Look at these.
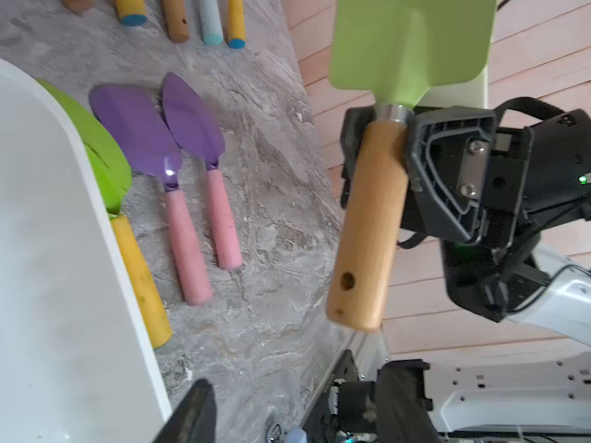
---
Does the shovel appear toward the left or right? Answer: Left.
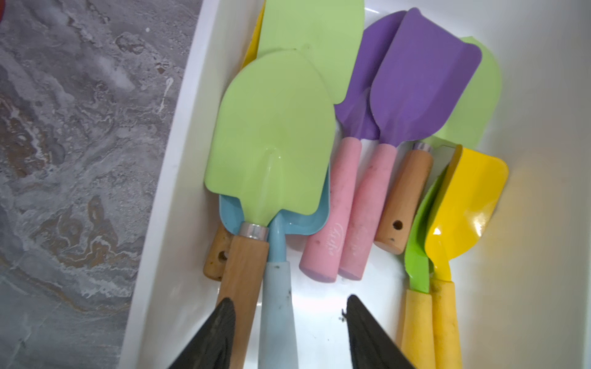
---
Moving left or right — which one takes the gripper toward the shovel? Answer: Right.
